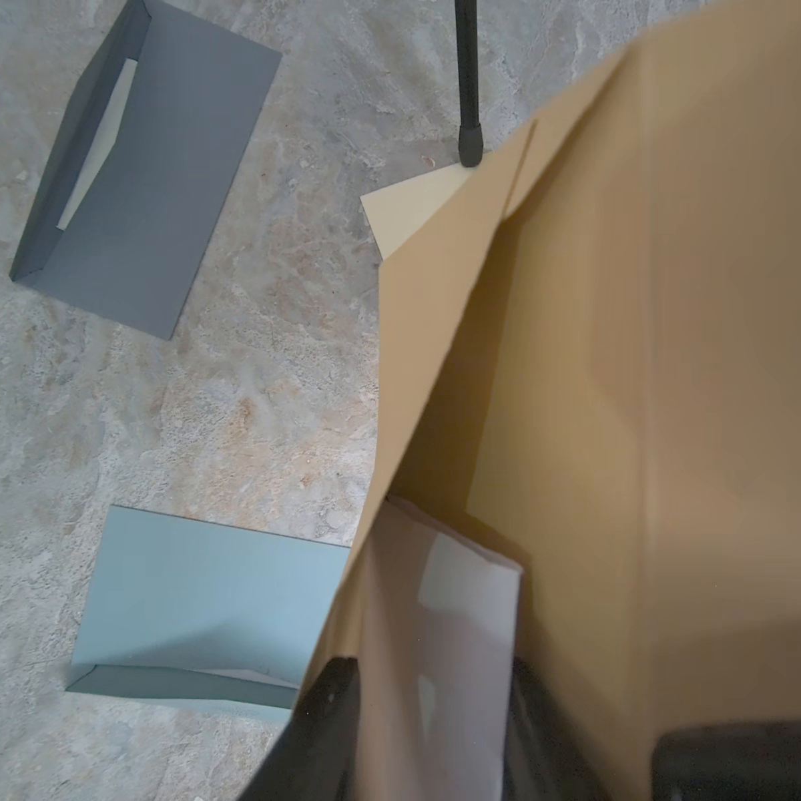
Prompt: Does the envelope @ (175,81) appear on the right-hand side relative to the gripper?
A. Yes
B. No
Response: B

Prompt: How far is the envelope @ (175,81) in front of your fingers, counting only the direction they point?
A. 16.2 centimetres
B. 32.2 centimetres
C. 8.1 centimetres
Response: B

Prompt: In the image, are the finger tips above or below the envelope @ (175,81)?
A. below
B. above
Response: A

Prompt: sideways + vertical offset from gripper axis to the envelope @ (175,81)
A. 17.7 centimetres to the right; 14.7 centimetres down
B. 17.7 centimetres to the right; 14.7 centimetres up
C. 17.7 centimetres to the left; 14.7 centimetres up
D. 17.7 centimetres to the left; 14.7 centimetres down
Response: C

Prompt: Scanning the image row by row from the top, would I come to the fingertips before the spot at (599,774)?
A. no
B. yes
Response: B

